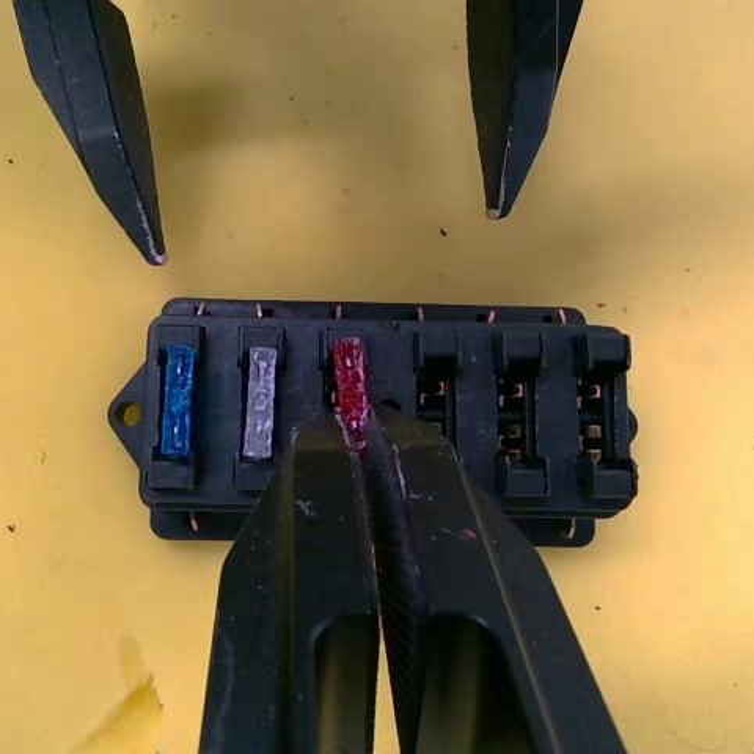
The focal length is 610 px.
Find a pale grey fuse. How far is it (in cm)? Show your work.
Location: (259, 417)
Endpoints: (256, 459), (265, 348)
Span in the image = sqrt((265 - 256)**2 + (459 - 348)**2) = 111 px
Real span ~ 2.0 cm
Depth = focal length * real span / span in the image = 610 * 2.0 / 111 = 11.0 cm
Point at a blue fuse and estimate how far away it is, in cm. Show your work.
Location: (176, 423)
Endpoints: (174, 458), (181, 345)
Span in the image = sqrt((181 - 174)**2 + (458 - 345)**2) = 113 px
Real span ~ 2.1 cm
Depth = focal length * real span / span in the image = 610 * 2.1 / 113 = 11.3 cm
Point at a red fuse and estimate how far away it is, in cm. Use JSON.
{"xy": [351, 368], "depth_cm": 11.3}
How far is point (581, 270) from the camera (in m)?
0.143
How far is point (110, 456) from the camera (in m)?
0.132
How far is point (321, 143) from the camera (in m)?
0.148
